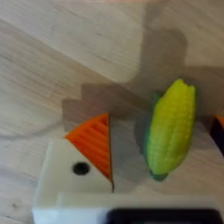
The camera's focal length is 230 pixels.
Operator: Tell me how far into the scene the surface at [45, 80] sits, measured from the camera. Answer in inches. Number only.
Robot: 6.9
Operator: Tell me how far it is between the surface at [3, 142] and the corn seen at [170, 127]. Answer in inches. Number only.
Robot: 6.0
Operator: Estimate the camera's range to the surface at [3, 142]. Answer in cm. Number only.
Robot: 20.9
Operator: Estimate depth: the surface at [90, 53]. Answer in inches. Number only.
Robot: 6.4
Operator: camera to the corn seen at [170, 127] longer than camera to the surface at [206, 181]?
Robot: no
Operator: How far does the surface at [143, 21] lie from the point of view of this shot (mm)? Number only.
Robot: 152
